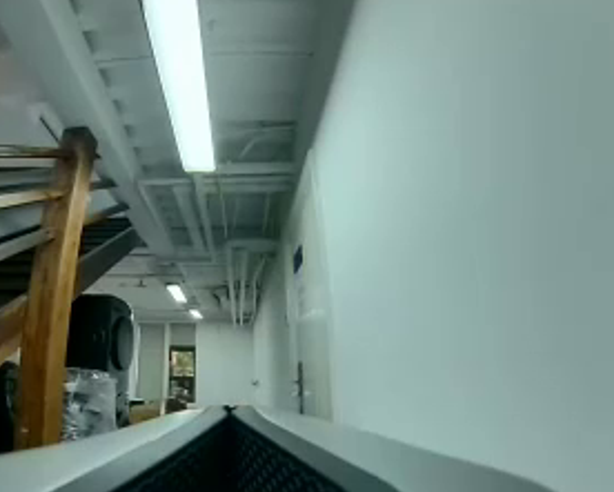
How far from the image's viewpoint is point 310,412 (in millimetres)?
1804

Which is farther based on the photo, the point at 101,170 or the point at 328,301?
the point at 101,170

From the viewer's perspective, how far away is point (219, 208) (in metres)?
2.642

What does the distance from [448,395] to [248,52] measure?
5.263 feet

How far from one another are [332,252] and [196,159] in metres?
0.939

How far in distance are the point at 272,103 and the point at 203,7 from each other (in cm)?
69.5

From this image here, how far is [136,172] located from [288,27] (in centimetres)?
137.7

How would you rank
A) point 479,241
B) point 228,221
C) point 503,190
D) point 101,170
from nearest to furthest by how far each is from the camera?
point 503,190
point 479,241
point 101,170
point 228,221

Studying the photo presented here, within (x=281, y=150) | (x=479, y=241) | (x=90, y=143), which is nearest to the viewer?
(x=479, y=241)

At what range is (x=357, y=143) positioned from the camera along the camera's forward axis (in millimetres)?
1075

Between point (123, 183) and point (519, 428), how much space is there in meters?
2.313

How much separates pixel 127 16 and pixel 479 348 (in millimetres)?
1708

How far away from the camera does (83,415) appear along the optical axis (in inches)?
56.14

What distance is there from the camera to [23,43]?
0.941 meters

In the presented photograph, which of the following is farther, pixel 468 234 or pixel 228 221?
pixel 228 221

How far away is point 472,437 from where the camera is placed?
1.733 feet

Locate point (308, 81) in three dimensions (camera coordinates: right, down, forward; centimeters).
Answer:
(2.8, -85.3, 166.6)

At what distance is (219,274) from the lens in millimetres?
3627

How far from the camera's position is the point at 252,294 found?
3881 mm

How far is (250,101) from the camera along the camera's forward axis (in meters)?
1.808

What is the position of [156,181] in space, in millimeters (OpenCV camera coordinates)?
(-995, -442, 2081)

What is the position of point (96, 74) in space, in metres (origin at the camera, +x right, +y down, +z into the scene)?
(-1.025, -0.888, 1.374)

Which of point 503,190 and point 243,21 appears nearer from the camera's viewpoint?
point 503,190
